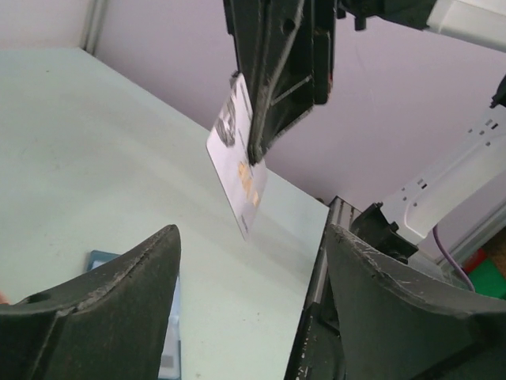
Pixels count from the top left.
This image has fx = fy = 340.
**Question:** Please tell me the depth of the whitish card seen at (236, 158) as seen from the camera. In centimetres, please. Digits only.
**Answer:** 18.1

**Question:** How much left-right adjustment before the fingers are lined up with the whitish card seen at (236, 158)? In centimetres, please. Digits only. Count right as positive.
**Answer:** -0.9

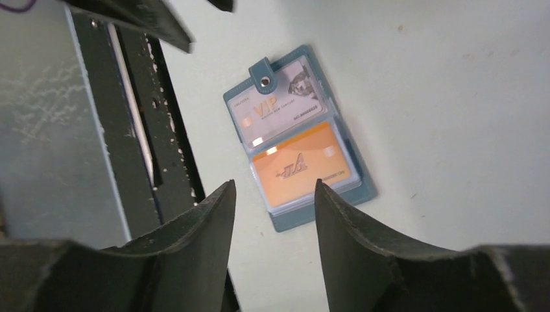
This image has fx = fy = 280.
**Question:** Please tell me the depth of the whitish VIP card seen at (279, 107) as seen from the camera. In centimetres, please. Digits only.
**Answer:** 27.8

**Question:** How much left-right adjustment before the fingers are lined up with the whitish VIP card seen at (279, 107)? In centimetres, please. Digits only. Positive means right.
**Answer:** +0.4

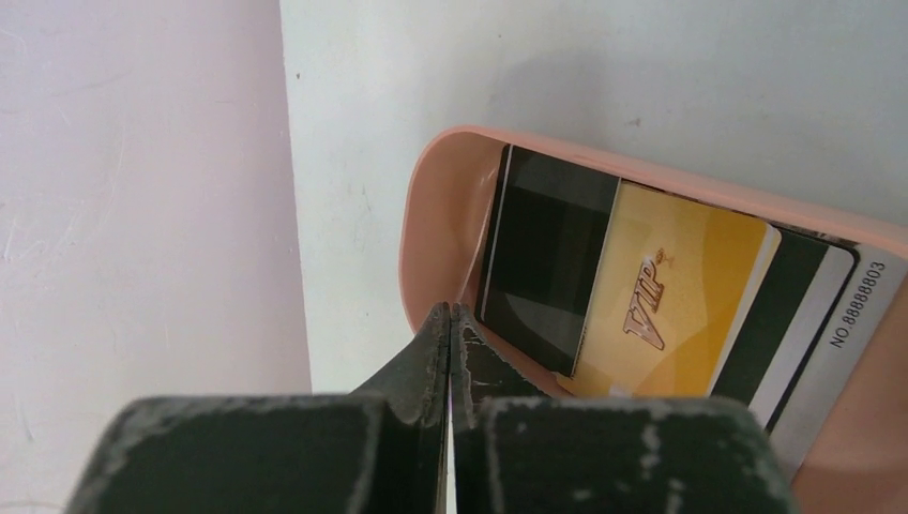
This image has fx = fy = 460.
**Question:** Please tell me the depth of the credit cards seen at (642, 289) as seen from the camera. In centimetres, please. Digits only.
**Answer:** 15.5

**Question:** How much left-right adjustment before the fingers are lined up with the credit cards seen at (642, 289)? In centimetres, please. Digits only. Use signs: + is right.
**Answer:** +6.4

